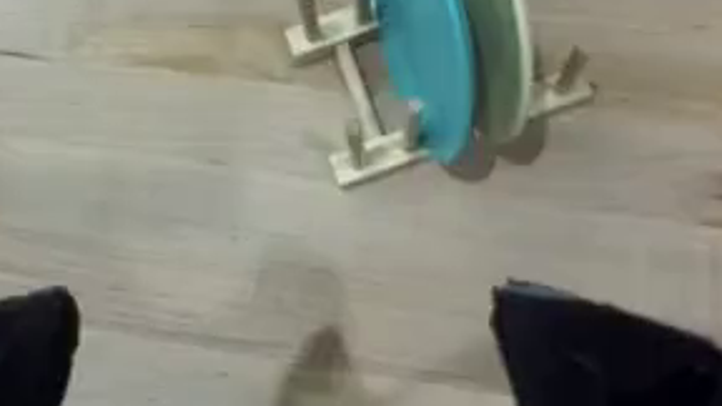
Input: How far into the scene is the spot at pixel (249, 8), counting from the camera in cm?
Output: 47
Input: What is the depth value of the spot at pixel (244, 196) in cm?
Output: 46
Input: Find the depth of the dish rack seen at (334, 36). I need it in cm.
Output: 45
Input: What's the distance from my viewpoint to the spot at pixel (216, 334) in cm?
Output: 44
